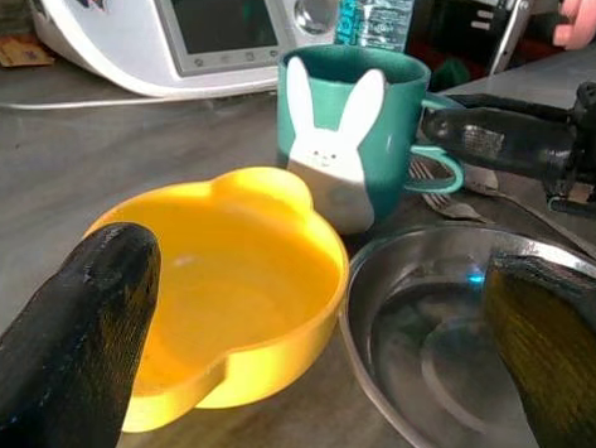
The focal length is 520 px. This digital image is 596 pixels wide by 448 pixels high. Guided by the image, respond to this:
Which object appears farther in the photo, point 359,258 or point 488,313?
point 359,258

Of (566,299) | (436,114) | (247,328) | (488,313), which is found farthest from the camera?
(436,114)

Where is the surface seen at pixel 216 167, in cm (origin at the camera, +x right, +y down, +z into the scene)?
(-5.8, -4.1, 36.2)

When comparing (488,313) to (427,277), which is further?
(427,277)

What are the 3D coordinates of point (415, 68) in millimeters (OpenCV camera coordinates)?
(64, -85, 279)

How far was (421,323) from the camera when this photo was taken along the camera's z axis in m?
0.243

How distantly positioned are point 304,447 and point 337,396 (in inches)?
1.06

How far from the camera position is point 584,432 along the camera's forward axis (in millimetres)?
72

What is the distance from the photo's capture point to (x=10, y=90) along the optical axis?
0.429 metres

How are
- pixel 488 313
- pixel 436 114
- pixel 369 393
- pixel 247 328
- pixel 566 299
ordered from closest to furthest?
pixel 566 299 → pixel 488 313 → pixel 369 393 → pixel 247 328 → pixel 436 114

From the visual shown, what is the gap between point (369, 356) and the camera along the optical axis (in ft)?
0.724

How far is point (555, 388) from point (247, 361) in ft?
0.340

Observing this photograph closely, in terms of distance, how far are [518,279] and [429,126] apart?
18.4cm

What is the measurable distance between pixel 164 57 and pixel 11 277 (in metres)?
0.225

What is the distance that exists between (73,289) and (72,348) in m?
0.012

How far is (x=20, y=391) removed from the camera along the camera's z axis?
5.7cm

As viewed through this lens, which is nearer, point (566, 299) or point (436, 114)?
point (566, 299)

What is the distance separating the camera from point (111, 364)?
0.247 feet

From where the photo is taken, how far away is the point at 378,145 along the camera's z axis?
0.835 ft

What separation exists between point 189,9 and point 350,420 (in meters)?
0.357

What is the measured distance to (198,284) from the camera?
9.31 inches

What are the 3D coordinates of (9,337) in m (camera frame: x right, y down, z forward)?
(-0.037, 0.015, 0.064)

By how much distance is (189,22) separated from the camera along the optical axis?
42.2cm
